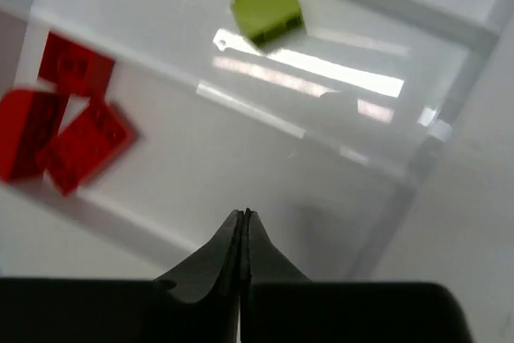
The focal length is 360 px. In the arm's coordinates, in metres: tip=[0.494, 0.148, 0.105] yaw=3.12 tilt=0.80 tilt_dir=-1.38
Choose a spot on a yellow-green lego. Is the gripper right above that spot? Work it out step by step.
Yellow-green lego: at (266, 12)
Spot straight below the gripper: (277, 191)
Error right in the picture ≈ -0.001 m
Error up in the picture ≈ 0.097 m
Picture right, in the arm's axes = (cos(yaw), sin(yaw)) = (cos(3.12), sin(3.12)) = (-1.000, 0.022)
Picture up, in the arm's axes = (-sin(yaw), cos(yaw)) = (-0.022, -1.000)
Move = error right × picture right + error up × picture up = -0.001 × (-1.000, 0.022) + 0.097 × (-0.022, -1.000) = (-0.001, -0.097) m
Goal = tip + move = (0.494, 0.148) + (-0.001, -0.097) = (0.493, 0.051) m
Distance to move = √((-0.001)² + (-0.097)²) = 0.097 m
Lined up (within 0.02 m)? 0.097 ≥ 0.02, so no
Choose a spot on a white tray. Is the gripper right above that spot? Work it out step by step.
White tray: at (318, 132)
Spot straight below the gripper: (277, 191)
Error right in the picture ≈ 0.025 m
Error up in the picture ≈ 0.038 m
Picture right, in the arm's axes = (cos(yaw), sin(yaw)) = (cos(3.12), sin(3.12)) = (-1.000, 0.022)
Picture up, in the arm's axes = (-sin(yaw), cos(yaw)) = (-0.022, -1.000)
Move = error right × picture right + error up × picture up = 0.025 × (-1.000, 0.022) + 0.038 × (-0.022, -1.000) = (-0.026, -0.037) m
Goal = tip + move = (0.494, 0.148) + (-0.026, -0.037) = (0.468, 0.111) m
Distance to move = √((-0.026)² + (-0.037)²) = 0.045 m
Lined up (within 0.02 m)? 0.045 ≥ 0.02, so no
